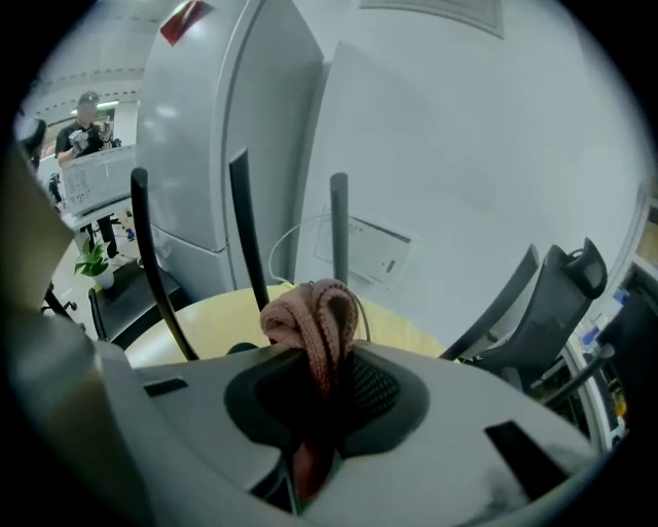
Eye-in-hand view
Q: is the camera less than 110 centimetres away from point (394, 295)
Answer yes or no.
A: Yes.
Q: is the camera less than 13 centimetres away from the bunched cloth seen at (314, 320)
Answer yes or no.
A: Yes.
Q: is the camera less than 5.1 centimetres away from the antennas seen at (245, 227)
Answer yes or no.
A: No.
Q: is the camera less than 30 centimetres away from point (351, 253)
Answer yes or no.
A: No.
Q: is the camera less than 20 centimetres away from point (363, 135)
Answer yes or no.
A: No.
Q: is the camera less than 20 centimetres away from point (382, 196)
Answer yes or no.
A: No.
